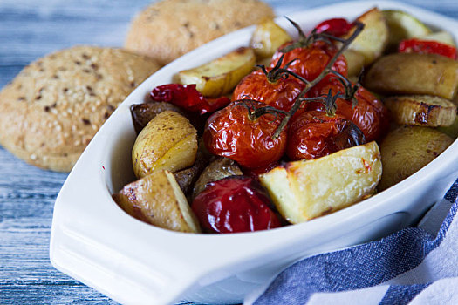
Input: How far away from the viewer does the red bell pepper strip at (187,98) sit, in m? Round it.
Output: 0.42 meters
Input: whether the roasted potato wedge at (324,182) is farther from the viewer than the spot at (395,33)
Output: No
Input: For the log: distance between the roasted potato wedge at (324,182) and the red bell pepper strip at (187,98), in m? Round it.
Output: 0.10 meters
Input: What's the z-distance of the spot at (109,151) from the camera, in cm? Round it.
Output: 39 centimeters
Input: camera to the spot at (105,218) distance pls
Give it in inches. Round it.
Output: 13 inches
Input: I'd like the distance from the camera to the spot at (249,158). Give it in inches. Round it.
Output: 15 inches
